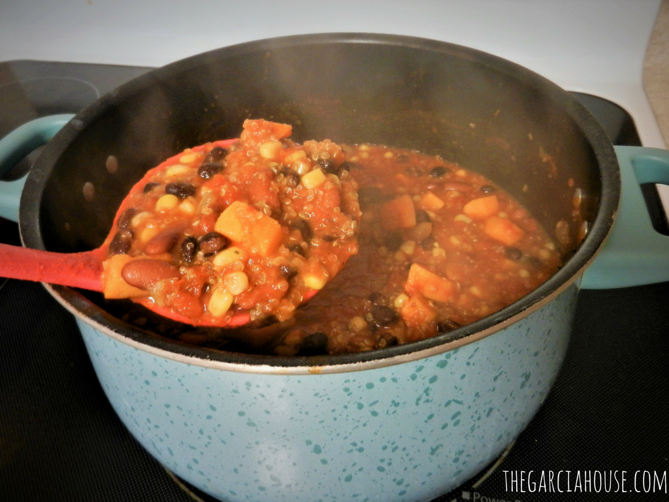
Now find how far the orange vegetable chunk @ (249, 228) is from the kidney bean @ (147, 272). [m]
It's about 0.037 metres.
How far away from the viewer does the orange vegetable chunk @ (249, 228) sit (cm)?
Close to 24.2 centimetres.
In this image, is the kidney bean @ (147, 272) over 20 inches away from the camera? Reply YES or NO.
NO
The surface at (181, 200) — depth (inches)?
About 10.4 inches from the camera.
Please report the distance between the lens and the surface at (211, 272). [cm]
It's roughly 23.4 centimetres from the lens.
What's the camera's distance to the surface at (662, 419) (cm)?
Its depth is about 25.6 centimetres.
